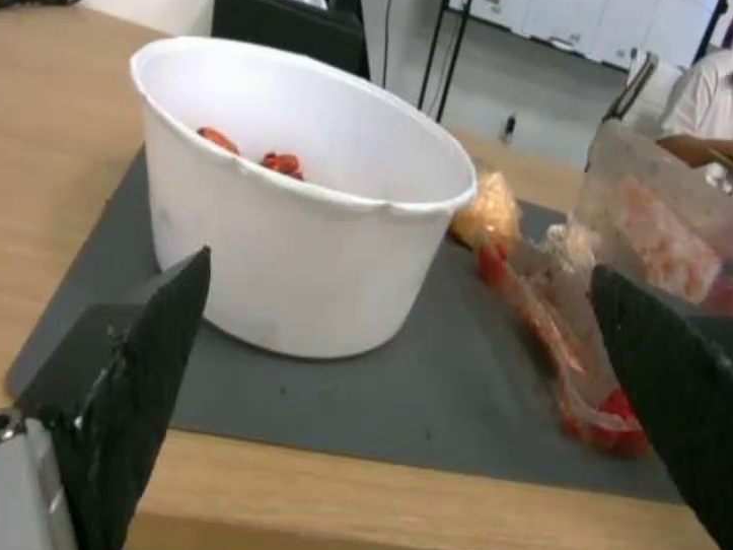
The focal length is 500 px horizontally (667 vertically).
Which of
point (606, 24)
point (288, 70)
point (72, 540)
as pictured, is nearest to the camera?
point (72, 540)

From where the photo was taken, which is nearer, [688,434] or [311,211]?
[688,434]

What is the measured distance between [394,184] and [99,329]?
33.4 cm

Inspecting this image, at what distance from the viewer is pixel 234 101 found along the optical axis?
0.409 m

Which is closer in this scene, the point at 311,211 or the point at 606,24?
the point at 311,211

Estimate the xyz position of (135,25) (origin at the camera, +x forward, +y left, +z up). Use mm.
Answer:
(726, 344, 278)

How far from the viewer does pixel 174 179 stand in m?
0.269

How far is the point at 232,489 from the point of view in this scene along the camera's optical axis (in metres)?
0.231

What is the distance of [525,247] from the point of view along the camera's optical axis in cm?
48.2

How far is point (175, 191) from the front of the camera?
27.3 centimetres

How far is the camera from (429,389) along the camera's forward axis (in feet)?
1.062

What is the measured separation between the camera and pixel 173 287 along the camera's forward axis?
0.106 meters

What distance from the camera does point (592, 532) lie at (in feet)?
0.915

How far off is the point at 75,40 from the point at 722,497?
0.723 m

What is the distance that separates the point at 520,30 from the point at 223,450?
3.044 metres

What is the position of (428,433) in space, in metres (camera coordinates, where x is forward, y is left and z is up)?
(0.294, -0.037, -0.071)

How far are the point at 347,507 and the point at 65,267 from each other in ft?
0.690

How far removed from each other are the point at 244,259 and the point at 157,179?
6.7cm

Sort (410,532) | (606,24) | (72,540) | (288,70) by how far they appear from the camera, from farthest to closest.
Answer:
(606,24), (288,70), (410,532), (72,540)

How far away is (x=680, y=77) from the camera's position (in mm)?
2092

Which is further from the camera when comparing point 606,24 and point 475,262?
point 606,24

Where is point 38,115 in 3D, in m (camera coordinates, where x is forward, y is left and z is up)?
(0.436, 0.296, 0.108)

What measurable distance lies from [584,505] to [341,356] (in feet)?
0.525
